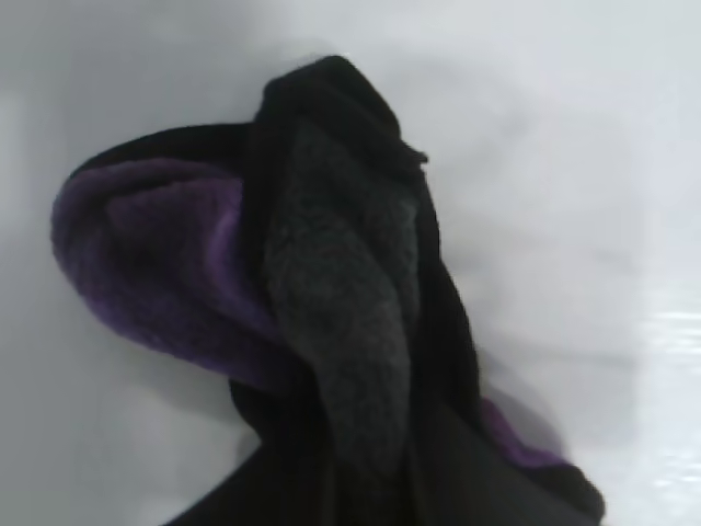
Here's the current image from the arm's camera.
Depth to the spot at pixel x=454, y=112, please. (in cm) about 12.9 centimetres
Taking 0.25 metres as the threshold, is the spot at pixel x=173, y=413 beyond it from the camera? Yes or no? no
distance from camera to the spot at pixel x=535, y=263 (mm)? about 131 millimetres
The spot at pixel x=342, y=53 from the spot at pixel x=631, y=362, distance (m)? about 0.099 metres
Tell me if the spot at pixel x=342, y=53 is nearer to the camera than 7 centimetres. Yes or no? no
